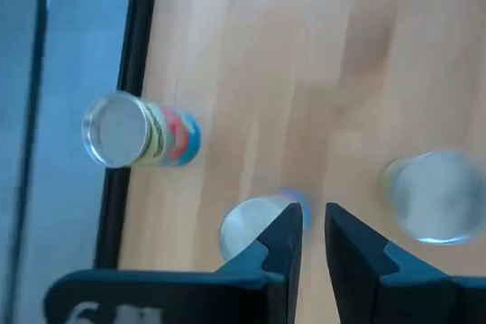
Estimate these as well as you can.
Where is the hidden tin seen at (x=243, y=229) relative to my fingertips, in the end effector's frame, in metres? 0.045 metres left; 0.076 metres down; 0.109 metres forward.
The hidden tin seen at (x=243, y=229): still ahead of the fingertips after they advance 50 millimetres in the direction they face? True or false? true
